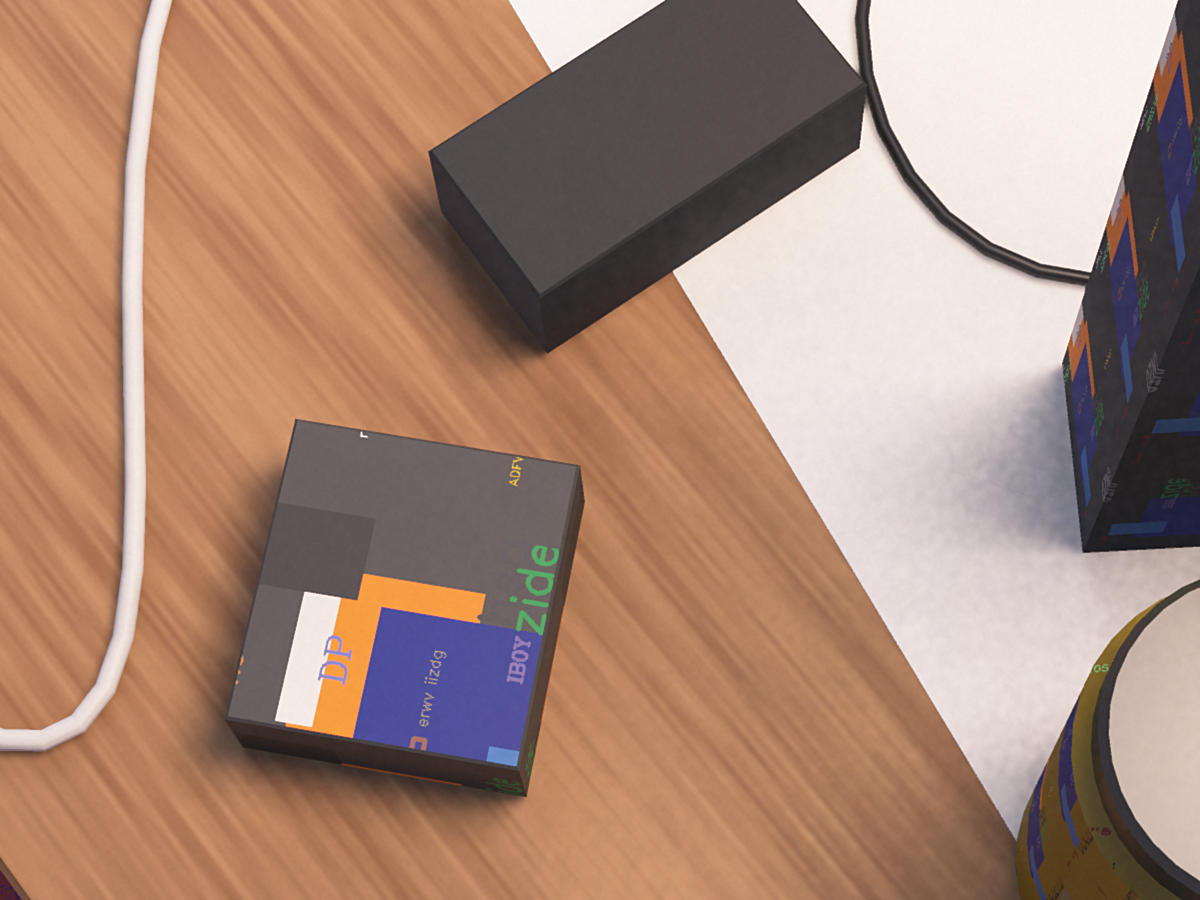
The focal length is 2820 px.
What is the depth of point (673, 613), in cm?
72.6
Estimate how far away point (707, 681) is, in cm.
71.9
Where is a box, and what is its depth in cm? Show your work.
Pixel: (408, 607)
Edge pixels: (373, 769), (438, 442)
Span in the image = √((438 - 373)² + (769 - 442)²) = 333 px
Actual span ≈ 8.3 cm
Depth = focal length · actual span / span in the image = 2820 · 8.3 / 333 = 70.3 cm
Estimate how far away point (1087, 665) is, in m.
0.716
